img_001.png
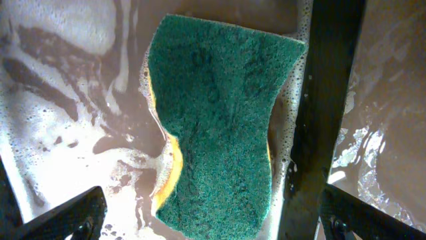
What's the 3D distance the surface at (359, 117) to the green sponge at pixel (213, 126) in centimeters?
10.5

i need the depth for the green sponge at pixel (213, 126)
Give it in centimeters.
10.3

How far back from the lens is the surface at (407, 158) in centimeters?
15.6

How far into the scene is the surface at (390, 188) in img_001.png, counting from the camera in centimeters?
16.3

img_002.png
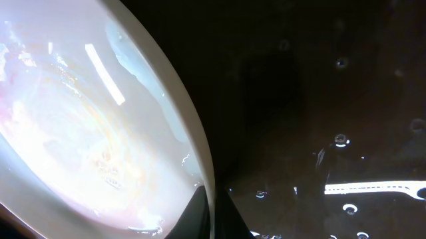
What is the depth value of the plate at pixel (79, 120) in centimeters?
11.8

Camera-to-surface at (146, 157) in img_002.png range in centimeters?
11.0

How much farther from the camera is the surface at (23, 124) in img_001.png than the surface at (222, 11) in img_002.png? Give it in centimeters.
5.9

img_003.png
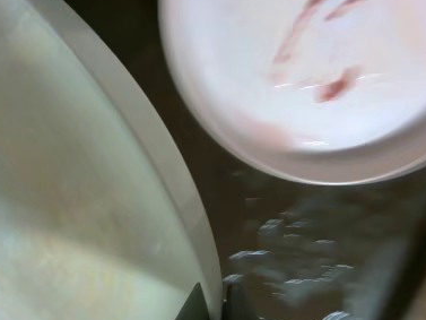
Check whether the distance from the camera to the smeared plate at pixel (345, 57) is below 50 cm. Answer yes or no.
yes

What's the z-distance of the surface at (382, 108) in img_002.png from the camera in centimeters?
6.1

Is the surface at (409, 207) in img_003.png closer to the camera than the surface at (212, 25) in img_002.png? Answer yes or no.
no

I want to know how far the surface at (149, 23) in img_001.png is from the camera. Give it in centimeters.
11.4

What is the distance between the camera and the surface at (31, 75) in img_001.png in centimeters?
11.8

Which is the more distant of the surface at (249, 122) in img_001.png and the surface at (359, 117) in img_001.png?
surface at (359, 117) in img_001.png

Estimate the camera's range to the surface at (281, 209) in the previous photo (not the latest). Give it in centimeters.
9.3

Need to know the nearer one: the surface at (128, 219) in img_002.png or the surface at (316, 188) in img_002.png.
surface at (316, 188) in img_002.png

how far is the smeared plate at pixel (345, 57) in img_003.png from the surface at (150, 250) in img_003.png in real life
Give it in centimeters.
16.2

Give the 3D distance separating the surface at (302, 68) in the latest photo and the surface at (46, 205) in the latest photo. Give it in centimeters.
15.7

